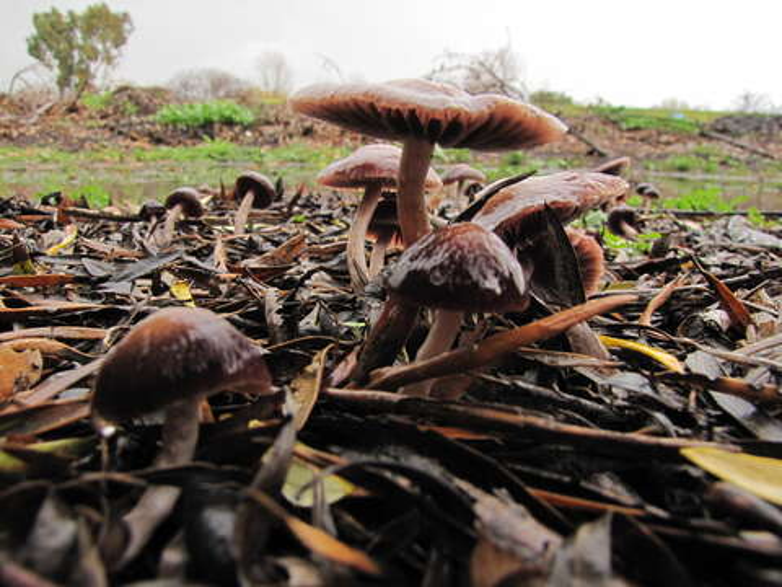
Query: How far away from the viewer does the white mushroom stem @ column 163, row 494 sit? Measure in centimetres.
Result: ~12.6 cm
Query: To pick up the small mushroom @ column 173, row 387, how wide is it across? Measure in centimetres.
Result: ~3.2 cm
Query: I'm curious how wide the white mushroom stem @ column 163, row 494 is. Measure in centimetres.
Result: ~0.7 cm
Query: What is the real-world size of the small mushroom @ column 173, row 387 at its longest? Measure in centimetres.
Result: ~5.1 cm
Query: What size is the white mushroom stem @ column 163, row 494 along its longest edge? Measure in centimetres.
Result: ~3.6 cm
